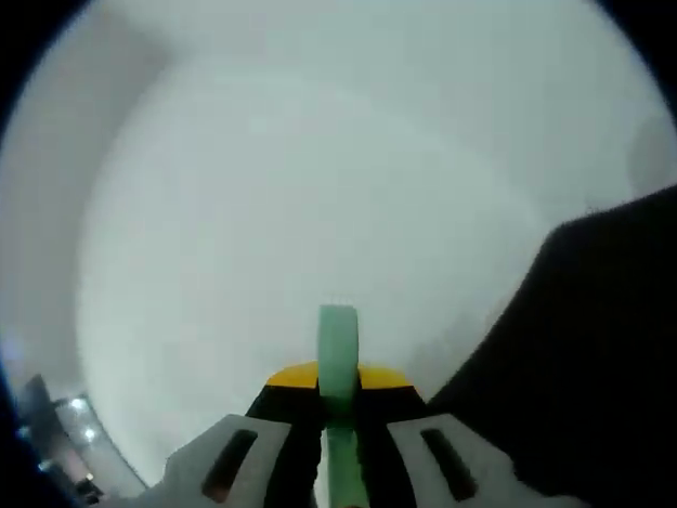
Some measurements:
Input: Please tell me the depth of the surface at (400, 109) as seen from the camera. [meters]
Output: Roughly 0.344 meters.
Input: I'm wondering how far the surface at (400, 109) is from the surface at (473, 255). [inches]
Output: Roughly 11.2 inches.
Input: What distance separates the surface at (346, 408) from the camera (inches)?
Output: Roughly 3.0 inches.
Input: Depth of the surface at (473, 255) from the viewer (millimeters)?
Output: Roughly 323 millimeters.
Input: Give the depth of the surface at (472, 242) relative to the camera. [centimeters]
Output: Roughly 32.4 centimeters.
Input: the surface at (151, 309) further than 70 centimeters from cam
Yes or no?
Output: No.
